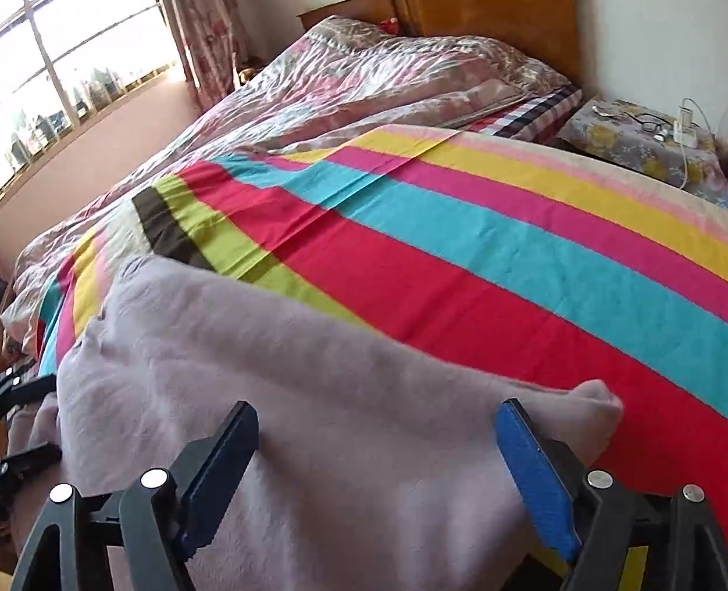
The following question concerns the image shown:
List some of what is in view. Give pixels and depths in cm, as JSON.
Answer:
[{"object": "pants", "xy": [270, 395], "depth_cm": 13.5}]

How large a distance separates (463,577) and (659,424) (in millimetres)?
119

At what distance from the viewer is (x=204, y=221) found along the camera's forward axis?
0.359 metres

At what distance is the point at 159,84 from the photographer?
1.710 m

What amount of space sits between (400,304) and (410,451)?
0.110m

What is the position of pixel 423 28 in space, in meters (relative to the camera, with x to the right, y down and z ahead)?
(0.250, -1.196, 1.256)

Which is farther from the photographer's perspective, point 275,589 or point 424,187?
point 424,187

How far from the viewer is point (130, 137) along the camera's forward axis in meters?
1.708

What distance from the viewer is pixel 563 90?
0.943 m

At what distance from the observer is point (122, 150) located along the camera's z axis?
1.701 meters

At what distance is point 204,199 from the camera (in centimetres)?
42.9

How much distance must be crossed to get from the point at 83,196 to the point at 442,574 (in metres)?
2.406

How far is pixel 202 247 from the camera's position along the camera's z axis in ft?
1.079

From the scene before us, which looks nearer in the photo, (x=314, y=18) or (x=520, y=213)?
(x=520, y=213)

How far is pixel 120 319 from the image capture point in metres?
0.188

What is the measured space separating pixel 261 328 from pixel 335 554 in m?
0.100

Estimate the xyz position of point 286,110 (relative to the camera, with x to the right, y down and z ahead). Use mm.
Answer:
(-312, -740, 1272)

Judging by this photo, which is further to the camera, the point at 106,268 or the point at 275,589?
the point at 106,268
